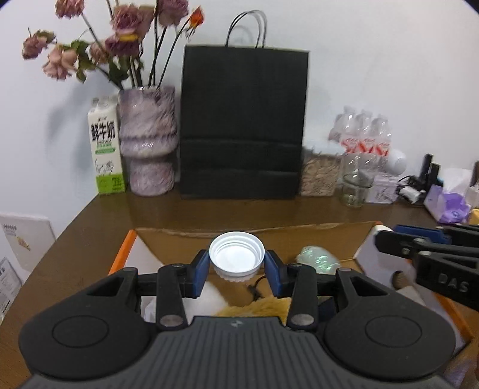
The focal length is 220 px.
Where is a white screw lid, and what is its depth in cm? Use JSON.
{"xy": [237, 258], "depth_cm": 15.3}
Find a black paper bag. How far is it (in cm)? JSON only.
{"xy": [242, 122], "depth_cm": 42.8}
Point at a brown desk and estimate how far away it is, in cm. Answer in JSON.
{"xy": [90, 227], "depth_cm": 35.5}
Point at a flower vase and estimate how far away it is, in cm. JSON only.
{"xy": [148, 140], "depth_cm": 41.6}
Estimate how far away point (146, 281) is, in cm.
9.1
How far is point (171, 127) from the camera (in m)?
0.446
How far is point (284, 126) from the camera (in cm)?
43.0
